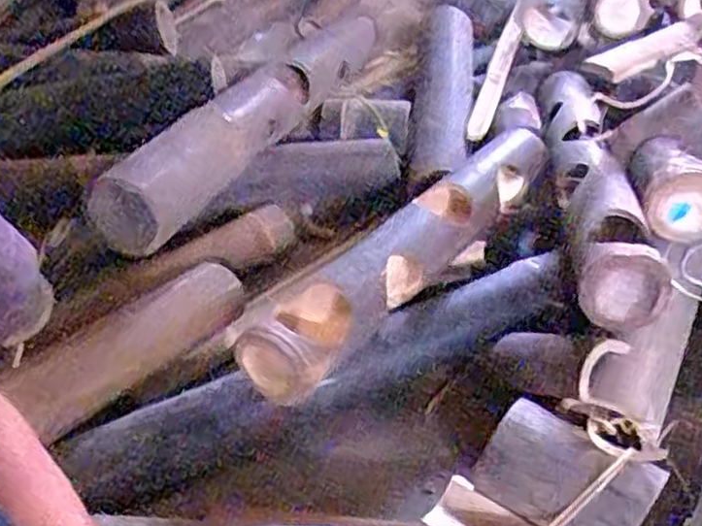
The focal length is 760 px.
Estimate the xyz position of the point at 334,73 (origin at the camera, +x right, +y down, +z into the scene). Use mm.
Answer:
(-22, -256, 1034)

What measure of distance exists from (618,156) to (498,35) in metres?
0.440

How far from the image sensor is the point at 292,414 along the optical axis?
0.678 m

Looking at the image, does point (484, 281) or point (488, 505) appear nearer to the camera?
point (488, 505)

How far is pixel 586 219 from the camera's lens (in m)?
0.795

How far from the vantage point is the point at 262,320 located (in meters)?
0.611

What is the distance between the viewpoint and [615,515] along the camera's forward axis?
55.3 cm

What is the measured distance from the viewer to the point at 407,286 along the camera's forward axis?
73.2cm

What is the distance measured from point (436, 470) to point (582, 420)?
0.140m

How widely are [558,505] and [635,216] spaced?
1.012 feet

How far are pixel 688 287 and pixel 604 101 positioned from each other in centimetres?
27.2

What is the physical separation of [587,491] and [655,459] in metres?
0.059

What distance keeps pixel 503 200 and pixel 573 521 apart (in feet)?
1.374

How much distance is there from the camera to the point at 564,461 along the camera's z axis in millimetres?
576

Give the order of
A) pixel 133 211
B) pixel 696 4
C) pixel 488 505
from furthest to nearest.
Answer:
pixel 696 4, pixel 133 211, pixel 488 505

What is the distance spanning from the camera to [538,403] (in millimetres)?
631

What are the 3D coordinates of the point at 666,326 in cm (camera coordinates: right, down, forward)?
(27.0, 5.4, 64.1)

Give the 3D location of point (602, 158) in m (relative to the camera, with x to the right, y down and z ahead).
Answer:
(0.261, -0.108, 0.781)

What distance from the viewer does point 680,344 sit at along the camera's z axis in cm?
65.9

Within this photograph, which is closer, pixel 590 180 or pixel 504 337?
pixel 504 337

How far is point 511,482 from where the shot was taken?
0.599 metres

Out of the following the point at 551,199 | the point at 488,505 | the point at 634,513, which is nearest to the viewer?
the point at 634,513

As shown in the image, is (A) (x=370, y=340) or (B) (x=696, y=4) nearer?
(A) (x=370, y=340)
